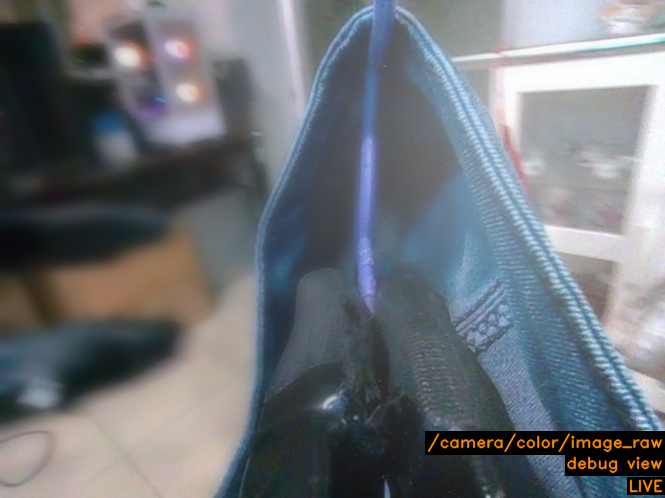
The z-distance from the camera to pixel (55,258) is 18.2 cm.
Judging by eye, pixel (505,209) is 7.5 cm from the camera.
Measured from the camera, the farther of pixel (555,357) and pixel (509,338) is pixel (509,338).
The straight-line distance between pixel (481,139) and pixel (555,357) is 4.2 cm.
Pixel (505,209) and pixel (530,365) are 3.2 cm apart.
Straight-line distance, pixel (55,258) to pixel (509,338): 18.5 cm.
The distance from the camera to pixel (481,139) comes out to 8.1 cm.
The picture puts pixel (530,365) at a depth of 8.1 cm.
